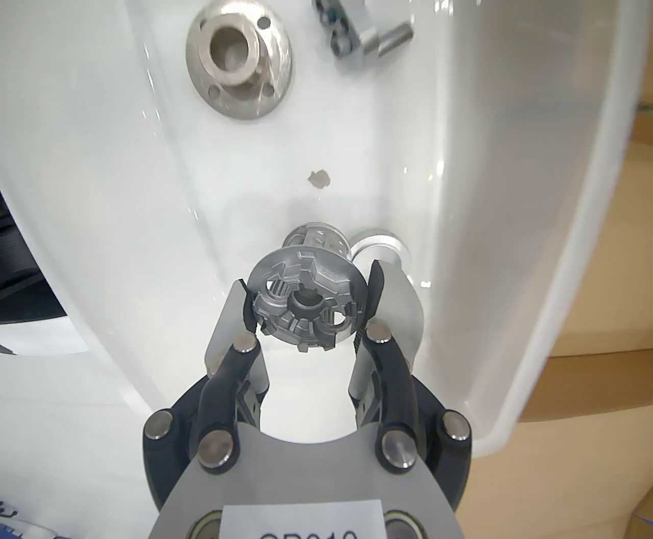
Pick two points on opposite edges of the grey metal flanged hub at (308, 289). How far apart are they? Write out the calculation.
Actual size ~ 4.9 cm
Opposite edges: (255, 315), (356, 268)
Apparent size = sqrt((356 - 255)**2 + (315 - 268)**2) = 111 px
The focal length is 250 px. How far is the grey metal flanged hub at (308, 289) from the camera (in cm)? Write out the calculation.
Depth = focal length * actual size / apparent size = 250 * 4.9 / 111 = 11.0 cm
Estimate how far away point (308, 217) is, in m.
0.17
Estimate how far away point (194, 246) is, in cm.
18.4
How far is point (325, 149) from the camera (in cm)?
15.3
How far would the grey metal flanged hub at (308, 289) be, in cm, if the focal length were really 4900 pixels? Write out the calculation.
Depth = focal length * actual size / apparent size = 4900 * 4.9 / 111 = 216.3 cm
